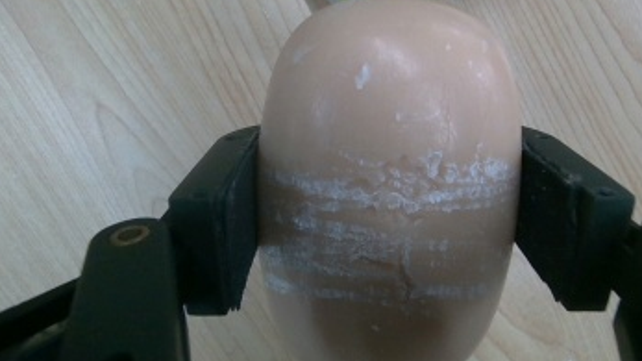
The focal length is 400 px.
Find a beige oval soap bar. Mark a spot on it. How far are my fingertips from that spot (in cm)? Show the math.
Where the fingertips would meet: pixel (391, 173), depth ≈ 11.2 cm
Beige oval soap bar: pixel (391, 126), depth ≈ 7.5 cm
Ahead = object depth − fingertip depth = 7.5 − 11.2 = -3.7 cm
Right of the fingertips ≈ -0.3 cm
Down from the fingertips ≈ -1.1 cm
Distance = √(ahead² + right² + down²) = √((-3.7)² + (-0.3)² + (-1.1)²) = 3.9 cm
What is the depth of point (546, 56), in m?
0.178
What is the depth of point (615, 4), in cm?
17.9
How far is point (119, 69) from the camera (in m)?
0.166
